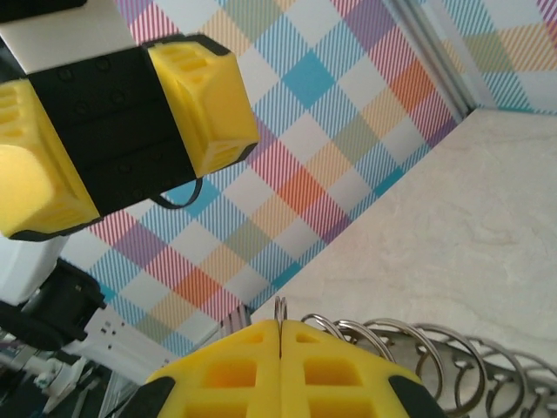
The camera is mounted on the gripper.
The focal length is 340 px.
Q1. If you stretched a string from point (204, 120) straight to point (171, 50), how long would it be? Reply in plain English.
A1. About 6 centimeters, straight-line.

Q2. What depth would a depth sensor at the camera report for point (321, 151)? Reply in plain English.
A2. It's 79 centimeters away.

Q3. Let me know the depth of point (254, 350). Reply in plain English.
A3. Estimated at 7 centimeters.

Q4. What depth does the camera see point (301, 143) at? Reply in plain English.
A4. About 77 centimeters.

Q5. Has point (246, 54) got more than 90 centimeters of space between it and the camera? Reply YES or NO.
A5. NO.

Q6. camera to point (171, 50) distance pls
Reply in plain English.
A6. I'd say 14 centimeters.

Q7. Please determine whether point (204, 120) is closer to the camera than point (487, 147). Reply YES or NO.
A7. YES.

